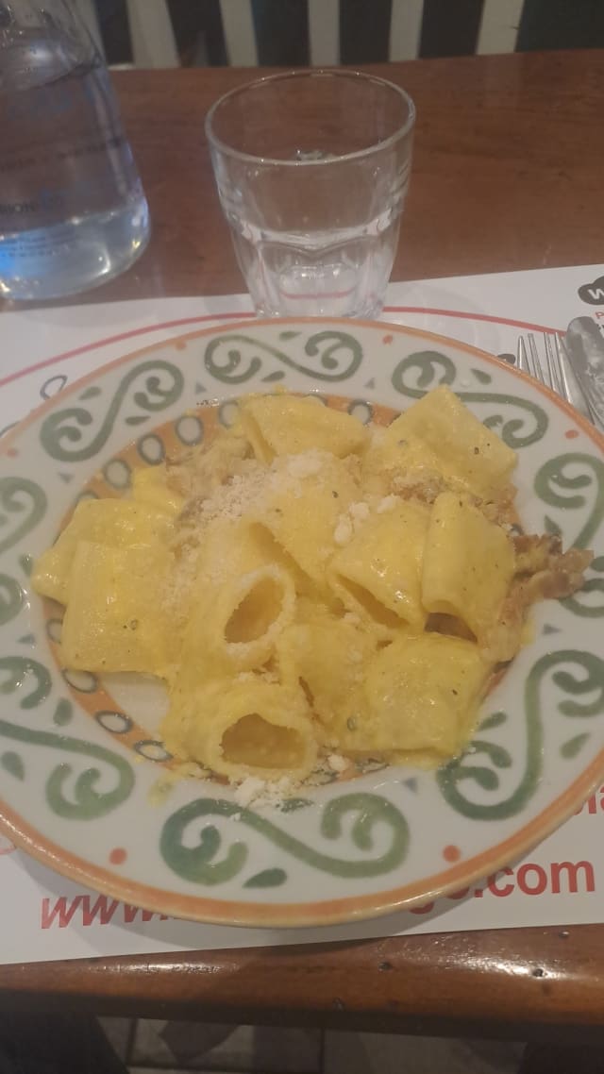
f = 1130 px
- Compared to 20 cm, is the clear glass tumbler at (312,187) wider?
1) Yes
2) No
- 2) No
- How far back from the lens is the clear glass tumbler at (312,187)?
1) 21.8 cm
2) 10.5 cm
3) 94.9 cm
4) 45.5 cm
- 4) 45.5 cm
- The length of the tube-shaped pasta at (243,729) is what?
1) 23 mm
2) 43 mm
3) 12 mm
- 2) 43 mm
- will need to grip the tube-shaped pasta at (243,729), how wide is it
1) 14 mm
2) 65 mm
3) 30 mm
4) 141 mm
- 3) 30 mm
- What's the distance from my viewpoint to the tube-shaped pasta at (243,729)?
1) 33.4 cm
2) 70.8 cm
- 1) 33.4 cm
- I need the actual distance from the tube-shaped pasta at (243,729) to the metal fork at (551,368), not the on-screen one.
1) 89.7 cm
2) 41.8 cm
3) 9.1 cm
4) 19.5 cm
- 4) 19.5 cm
